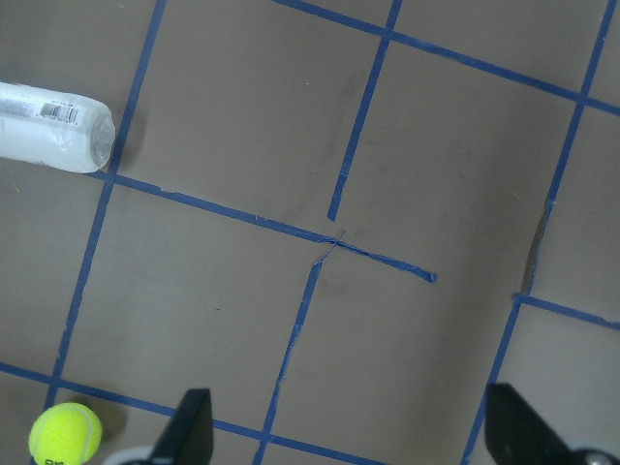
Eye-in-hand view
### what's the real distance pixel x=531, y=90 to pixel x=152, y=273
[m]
0.472 m

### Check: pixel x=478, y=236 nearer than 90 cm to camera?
yes

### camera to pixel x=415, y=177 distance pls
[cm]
50.7 cm

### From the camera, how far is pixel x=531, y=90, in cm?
50.6 cm

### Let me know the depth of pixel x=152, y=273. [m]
0.500 m

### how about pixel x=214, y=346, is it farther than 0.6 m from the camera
no

